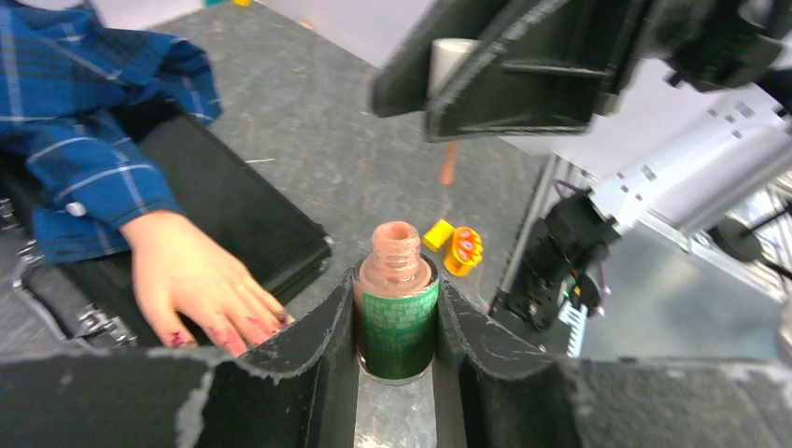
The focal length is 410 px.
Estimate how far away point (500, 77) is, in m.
0.136
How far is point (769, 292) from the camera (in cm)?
75.3
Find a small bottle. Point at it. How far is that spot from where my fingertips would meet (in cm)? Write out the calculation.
Where the fingertips would meet: pixel (397, 275), depth ≈ 14.9 cm
Small bottle: pixel (397, 289), depth ≈ 10.2 cm
Ahead = object depth − fingertip depth = 10.2 − 14.9 = -4.7 cm
Right of the fingertips ≈ 0.1 cm
Down from the fingertips ≈ -0.2 cm
Straight-line distance = √(ahead² + right² + down²) = √((-4.7)² + 0.1² + (-0.2)²) = 4.7 cm
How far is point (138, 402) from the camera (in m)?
0.031
